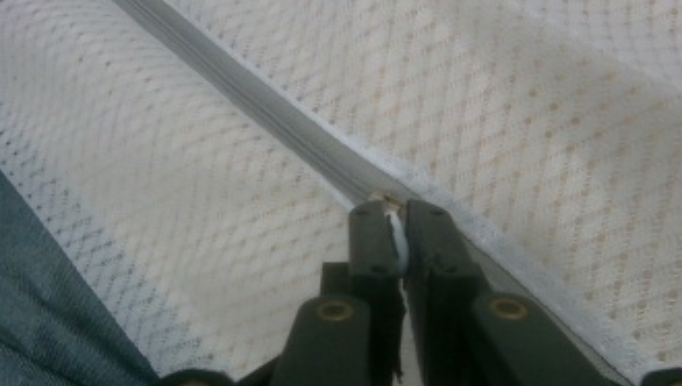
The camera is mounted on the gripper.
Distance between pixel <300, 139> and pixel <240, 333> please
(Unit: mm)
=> 71
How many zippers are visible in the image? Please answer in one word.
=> One
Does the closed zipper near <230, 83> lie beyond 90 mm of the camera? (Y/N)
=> Y
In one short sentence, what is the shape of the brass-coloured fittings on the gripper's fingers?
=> They are round.
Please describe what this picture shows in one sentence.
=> A dark two-fingered gripper is positioned at the slider of a grey zipper on white mesh fabric, with some blue fabric visible at the lower left.
